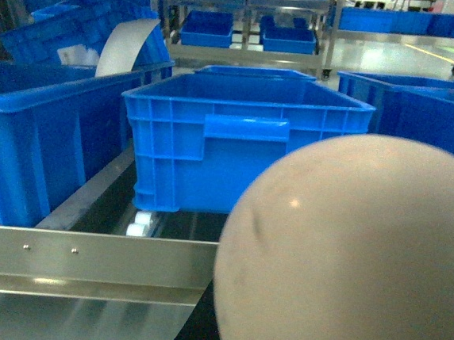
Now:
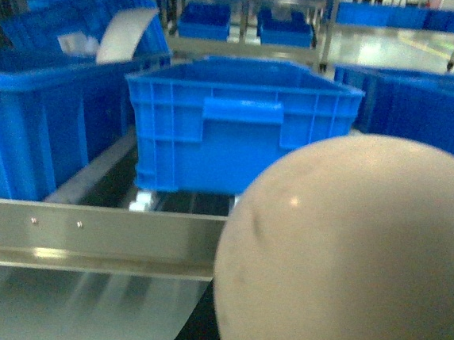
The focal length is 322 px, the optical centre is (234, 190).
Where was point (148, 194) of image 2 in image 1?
[148, 215]
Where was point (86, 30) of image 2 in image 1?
[86, 43]
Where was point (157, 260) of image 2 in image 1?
[156, 286]
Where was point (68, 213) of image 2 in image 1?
[62, 239]
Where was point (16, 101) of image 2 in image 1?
[6, 121]
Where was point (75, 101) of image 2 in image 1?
[71, 119]
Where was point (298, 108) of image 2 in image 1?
[304, 124]
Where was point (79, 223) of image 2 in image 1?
[74, 249]
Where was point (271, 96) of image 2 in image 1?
[275, 112]
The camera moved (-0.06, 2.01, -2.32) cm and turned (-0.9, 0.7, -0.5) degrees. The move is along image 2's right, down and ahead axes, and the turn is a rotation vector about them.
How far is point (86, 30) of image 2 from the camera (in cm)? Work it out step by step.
In image 1: (86, 43)
Lens distortion: small
With the camera's turn undone = (86, 43) rotated by (0.9, -0.7, 0.5) degrees = (81, 35)
Shift in x = 81 - 86 = -5 px, too small to triangulate
Estimated depth ≈ 82.6 cm
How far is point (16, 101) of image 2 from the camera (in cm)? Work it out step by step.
In image 1: (6, 121)
Lens distortion: small
With the camera's turn undone = (6, 121) rotated by (0.9, -0.7, 0.5) degrees = (0, 113)
Shift in x = 0 - 16 = -16 px
Pixels from centre = 0 - 234 = -234 px
Depth = (focal length × move right - pixels from centre × move ahead) / shift = (322 × (-0.06) - (-234) × (-2.32)) / (-16) = (-19.32 - 542.88) / (-16) = -562.2 / (-16) = 35.1 cm
